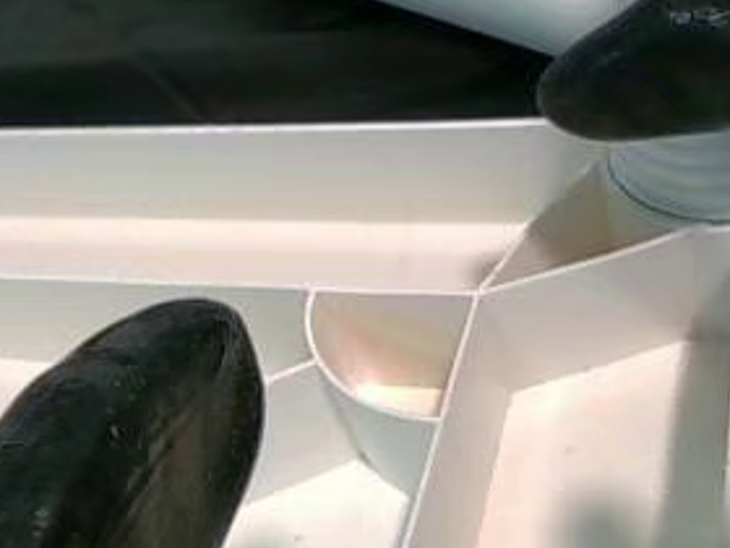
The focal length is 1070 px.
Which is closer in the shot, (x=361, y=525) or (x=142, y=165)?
(x=361, y=525)

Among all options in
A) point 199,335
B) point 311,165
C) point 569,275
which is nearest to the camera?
point 199,335

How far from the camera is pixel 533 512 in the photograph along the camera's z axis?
0.196 m

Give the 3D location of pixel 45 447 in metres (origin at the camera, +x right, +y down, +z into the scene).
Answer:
(-0.021, 0.011, 0.073)

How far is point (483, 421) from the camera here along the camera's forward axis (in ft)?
0.672

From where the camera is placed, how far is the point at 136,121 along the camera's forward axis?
336 millimetres

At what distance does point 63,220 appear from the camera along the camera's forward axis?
30.3cm

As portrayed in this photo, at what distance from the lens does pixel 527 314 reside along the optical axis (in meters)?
0.208

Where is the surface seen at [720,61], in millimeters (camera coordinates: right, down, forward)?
(56, -34, 162)

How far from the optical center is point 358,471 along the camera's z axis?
21.9 cm

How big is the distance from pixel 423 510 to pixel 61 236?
15.9 cm

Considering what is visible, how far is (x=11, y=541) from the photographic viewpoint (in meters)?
0.065

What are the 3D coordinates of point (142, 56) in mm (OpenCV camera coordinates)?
(-74, -73, 355)

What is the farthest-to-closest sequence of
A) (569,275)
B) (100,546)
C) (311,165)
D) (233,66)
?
(233,66) > (311,165) > (569,275) > (100,546)

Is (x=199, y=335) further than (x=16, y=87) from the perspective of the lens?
No

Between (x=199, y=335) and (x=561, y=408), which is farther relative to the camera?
(x=561, y=408)

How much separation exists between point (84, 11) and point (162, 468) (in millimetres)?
336

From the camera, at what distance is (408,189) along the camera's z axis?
25.8 cm

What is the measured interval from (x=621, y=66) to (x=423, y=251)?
95mm

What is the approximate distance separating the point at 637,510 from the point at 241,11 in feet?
0.772

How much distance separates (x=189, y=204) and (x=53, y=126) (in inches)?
3.29

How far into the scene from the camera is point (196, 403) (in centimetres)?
8.7

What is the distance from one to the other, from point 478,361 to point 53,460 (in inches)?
5.56
